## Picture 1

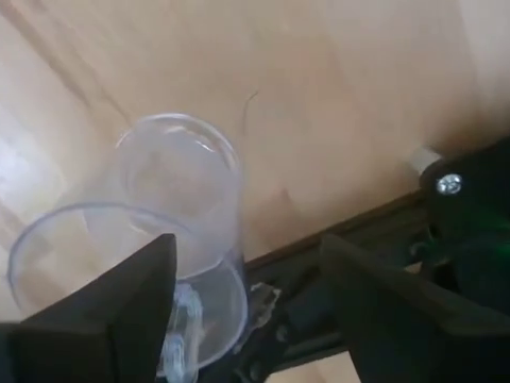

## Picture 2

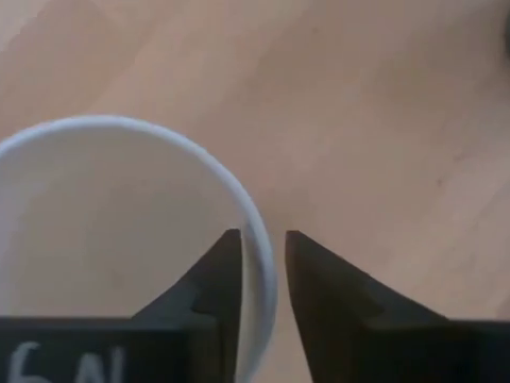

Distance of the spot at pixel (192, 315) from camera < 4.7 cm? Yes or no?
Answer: Yes.
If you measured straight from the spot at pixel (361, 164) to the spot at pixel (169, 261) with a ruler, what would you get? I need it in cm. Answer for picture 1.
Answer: The real-world distance between the spot at pixel (361, 164) and the spot at pixel (169, 261) is approximately 13.1 cm.
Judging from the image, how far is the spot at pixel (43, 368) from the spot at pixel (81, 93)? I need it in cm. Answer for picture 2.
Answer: Straight-line distance, the spot at pixel (43, 368) to the spot at pixel (81, 93): 15.6 cm.
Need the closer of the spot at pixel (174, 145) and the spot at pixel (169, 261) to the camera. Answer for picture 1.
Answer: The spot at pixel (174, 145) and the spot at pixel (169, 261) differ in depth, and the closer of them is the spot at pixel (169, 261).
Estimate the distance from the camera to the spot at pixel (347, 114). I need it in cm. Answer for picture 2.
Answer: The distance from the camera to the spot at pixel (347, 114) is 18.6 cm.
